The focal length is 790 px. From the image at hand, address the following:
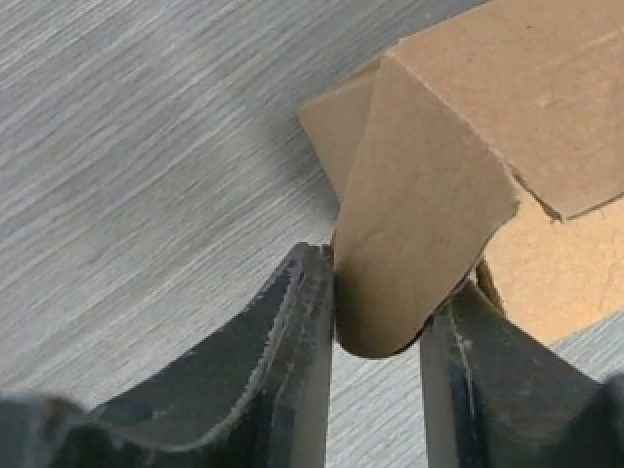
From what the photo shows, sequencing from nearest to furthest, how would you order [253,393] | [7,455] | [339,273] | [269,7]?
[7,455]
[253,393]
[339,273]
[269,7]

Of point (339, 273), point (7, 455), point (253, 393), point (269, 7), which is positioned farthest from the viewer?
point (269, 7)

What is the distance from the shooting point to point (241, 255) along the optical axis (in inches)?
12.67

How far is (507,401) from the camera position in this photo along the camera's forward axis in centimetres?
7.6

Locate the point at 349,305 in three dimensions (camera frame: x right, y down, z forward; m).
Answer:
(0.007, 0.012, 0.141)

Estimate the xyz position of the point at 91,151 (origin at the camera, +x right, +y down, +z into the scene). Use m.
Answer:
(-0.086, -0.033, 0.315)

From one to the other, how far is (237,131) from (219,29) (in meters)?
0.042

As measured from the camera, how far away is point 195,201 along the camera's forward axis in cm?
31.9

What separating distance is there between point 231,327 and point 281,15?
0.775 feet

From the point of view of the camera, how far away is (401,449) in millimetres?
332

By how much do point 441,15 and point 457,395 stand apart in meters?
0.269

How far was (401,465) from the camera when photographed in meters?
0.333

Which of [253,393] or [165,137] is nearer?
[253,393]

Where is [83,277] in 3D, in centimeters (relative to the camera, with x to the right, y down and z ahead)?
(-8.8, 1.6, 31.8)

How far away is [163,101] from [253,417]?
25.8cm

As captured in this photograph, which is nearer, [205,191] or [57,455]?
[57,455]

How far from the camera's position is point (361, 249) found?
13.8 centimetres

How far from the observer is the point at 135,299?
32.0 centimetres

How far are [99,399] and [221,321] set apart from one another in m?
0.055

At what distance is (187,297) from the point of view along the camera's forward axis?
322 mm

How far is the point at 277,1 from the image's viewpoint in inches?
12.46

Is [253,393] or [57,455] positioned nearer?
[57,455]

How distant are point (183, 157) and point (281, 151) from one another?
3.9 centimetres
